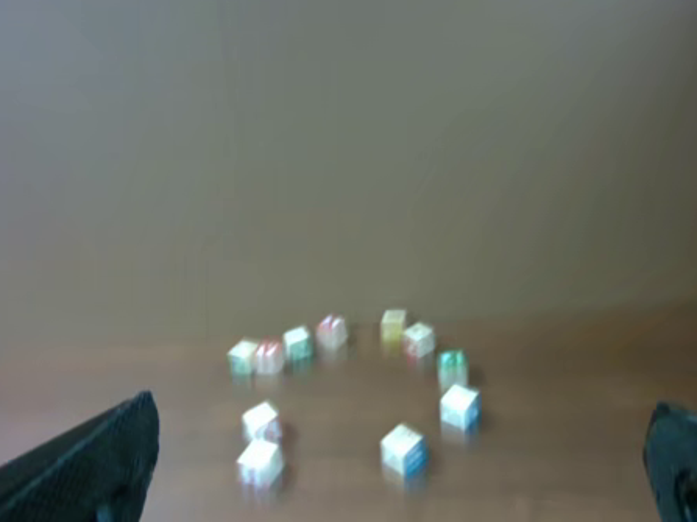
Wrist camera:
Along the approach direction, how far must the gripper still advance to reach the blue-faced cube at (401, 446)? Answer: 280 mm
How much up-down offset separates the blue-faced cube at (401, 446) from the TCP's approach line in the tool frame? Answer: 303 mm down
